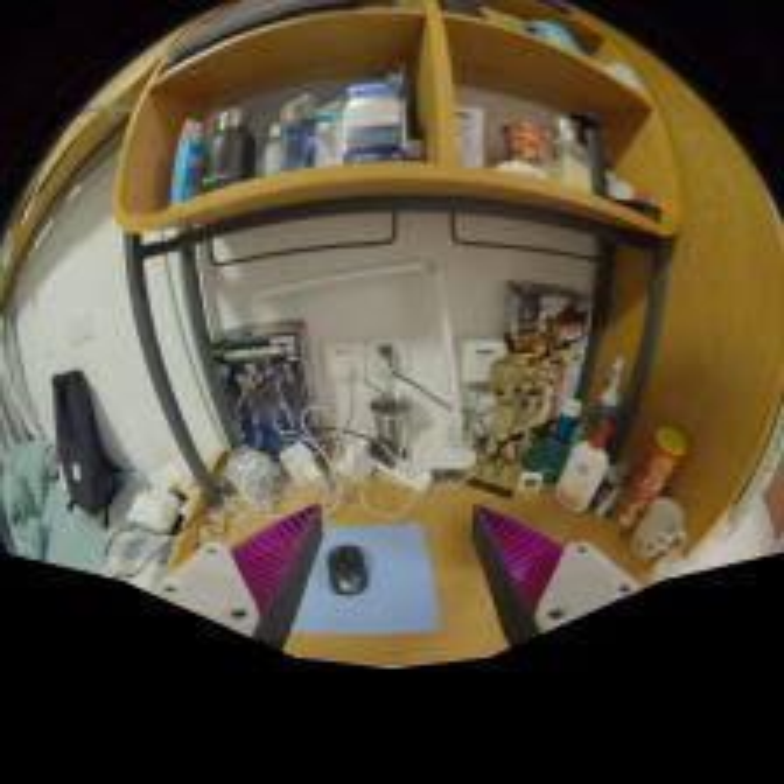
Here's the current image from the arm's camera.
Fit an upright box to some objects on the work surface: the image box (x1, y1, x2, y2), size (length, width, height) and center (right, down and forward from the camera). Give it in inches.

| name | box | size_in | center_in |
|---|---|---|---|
| white power strip | [374, 458, 434, 494] | [4.7, 1.6, 1.6] | [1.1, 6.7, 23.6] |

